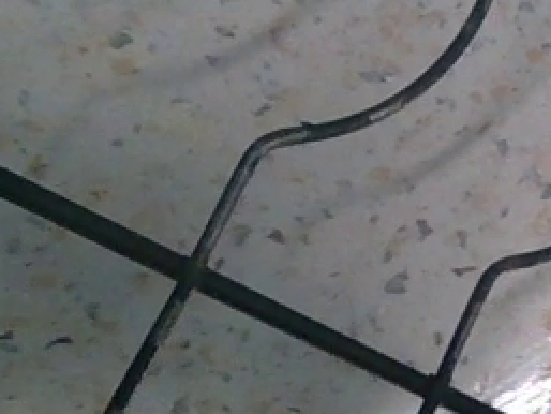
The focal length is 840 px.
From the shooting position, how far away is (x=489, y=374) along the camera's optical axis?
13.7 cm

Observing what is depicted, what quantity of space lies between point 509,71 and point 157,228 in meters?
0.06

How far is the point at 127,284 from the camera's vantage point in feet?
0.40

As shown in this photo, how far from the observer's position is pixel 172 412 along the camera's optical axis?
124 millimetres

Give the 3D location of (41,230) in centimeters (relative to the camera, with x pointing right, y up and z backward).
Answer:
(-3.1, -0.3, -12.0)

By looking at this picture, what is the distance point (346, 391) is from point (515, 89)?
0.189 feet

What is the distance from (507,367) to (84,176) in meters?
0.07

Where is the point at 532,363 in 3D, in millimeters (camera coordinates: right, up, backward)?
(44, -27, -139)

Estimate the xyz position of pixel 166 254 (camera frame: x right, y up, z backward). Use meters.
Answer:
(-0.015, -0.007, -0.124)

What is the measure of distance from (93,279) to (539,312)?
0.239 feet

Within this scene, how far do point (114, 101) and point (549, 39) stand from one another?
0.07 m

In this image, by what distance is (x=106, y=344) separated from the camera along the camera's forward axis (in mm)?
122

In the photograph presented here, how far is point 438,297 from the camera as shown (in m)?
0.13

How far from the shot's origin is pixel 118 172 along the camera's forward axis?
0.403 feet

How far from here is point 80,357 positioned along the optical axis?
0.398ft

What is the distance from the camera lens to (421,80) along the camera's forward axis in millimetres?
134

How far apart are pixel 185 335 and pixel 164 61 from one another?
0.130ft

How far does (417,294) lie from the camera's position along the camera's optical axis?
0.13 metres
